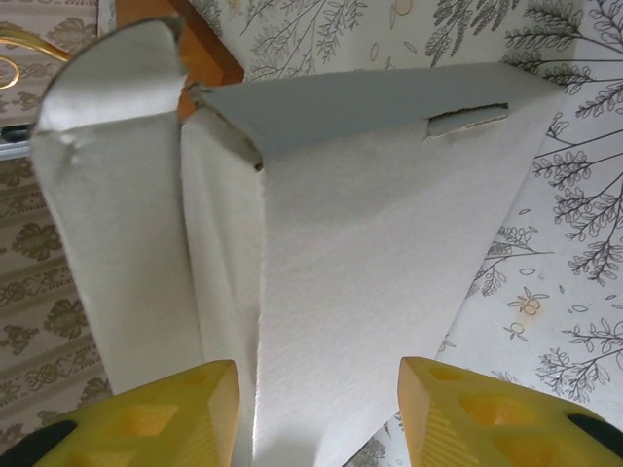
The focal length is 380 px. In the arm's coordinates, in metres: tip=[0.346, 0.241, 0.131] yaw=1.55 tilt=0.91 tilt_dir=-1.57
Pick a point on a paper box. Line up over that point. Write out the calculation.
Paper box: at (310, 253)
Where the gripper would land: (536, 238)
Error right in the image ~ -0.001 m
Error up in the image ~ 0.036 m (as if seen from straight overhead; perspective puts the point's pixel below the landing spot)
Image right, in the arm's axes = (cos(yaw), sin(yaw)) = (cos(1.55), sin(1.55)) = (0.021, 1.000)
Image up, in the arm's axes = (-sin(yaw), cos(yaw)) = (-1.000, 0.021)
Move = error right * image right + error up * image up = -0.001 * (0.021, 1.000) + 0.036 * (-1.000, 0.021) = (-0.036, 0.000) m
Target = tip + move = (0.346, 0.241) + (-0.036, 0.000) = (0.310, 0.241) m
Distance to move = sqrt((-0.036)**2 + 0.000**2) = 0.036 m
Lined up before the move (within 0.02 m)? 0.036 >= 0.02, so no
